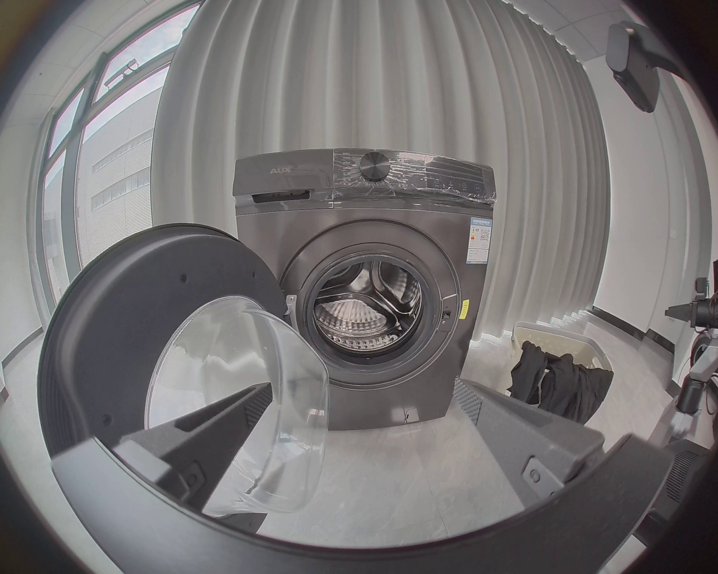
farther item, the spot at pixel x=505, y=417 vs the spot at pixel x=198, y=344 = spot at pixel x=198, y=344
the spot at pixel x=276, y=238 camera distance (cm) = 38
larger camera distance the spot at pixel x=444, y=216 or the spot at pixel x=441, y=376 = spot at pixel x=441, y=376
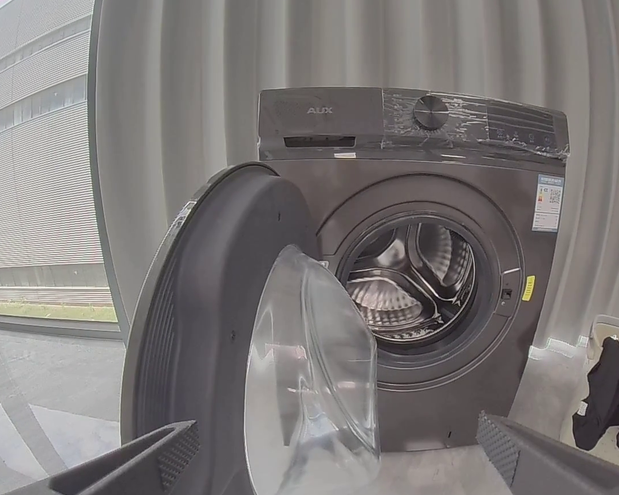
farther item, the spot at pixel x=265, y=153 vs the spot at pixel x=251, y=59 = spot at pixel x=251, y=59
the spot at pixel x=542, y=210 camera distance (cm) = 48
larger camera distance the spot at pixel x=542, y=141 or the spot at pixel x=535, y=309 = spot at pixel x=535, y=309
